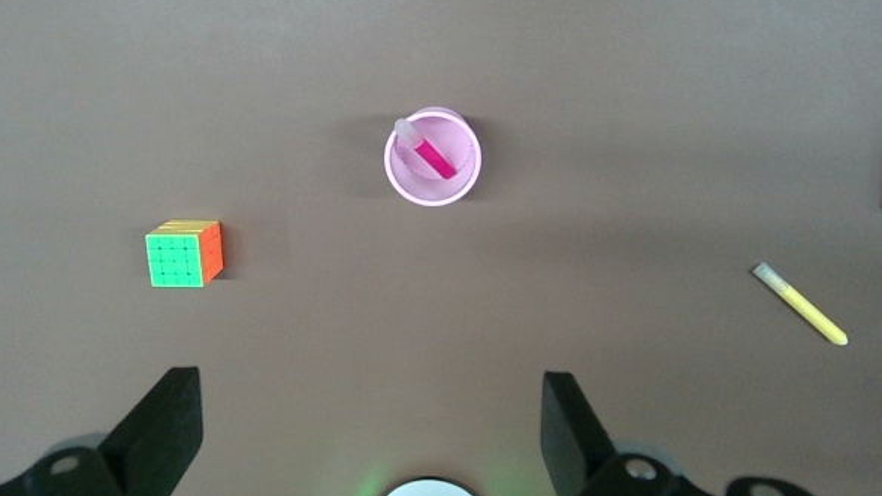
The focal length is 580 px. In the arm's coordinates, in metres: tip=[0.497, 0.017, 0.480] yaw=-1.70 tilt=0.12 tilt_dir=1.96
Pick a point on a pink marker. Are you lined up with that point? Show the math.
Pink marker: at (408, 136)
Spot straight below the gripper: (441, 186)
Error right in the picture ≈ -0.027 m
Error up in the picture ≈ 0.055 m
Picture right, in the arm's axes = (cos(yaw), sin(yaw)) = (cos(-1.70), sin(-1.70)) = (-0.129, -0.992)
Picture up, in the arm's axes = (-sin(yaw), cos(yaw)) = (0.992, -0.129)
Move = error right * picture right + error up * picture up = -0.027 * (-0.129, -0.992) + 0.055 * (0.992, -0.129) = (0.058, 0.020) m
Goal = tip + move = (0.497, 0.017) + (0.058, 0.020) = (0.555, 0.037) m
Distance to move = sqrt(0.058^2 + 0.020^2) = 0.061 m
Lined up (within 0.02 m)? 0.061 >= 0.02, so no
